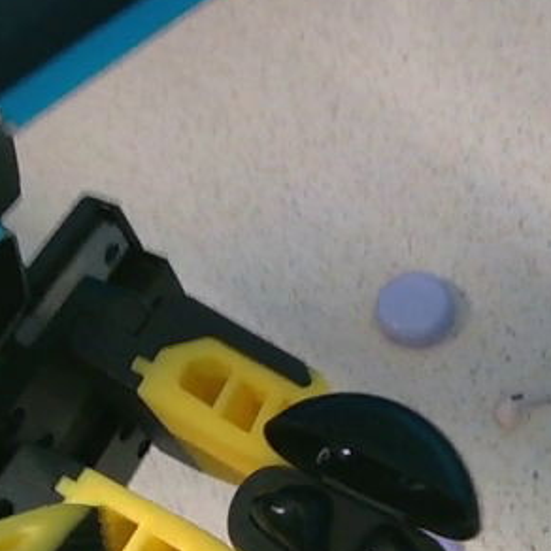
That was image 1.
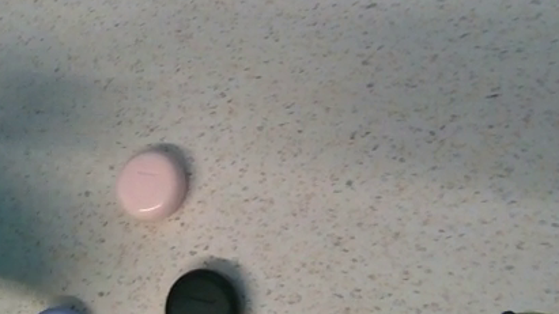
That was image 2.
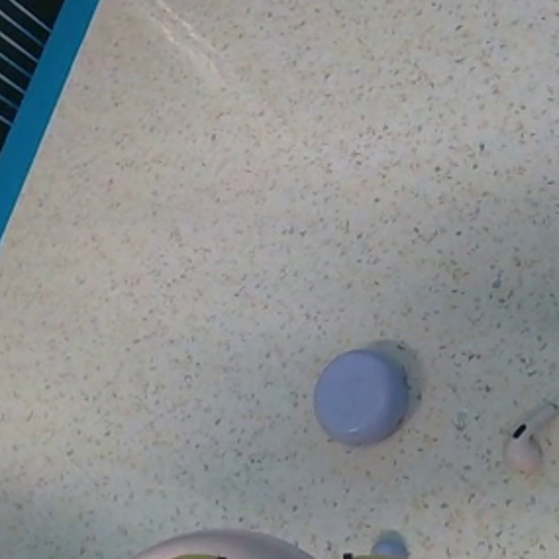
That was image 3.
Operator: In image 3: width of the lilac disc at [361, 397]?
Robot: I'd put it at 4.9 centimeters.
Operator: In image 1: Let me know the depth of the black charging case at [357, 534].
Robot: Estimated at 14.8 centimeters.
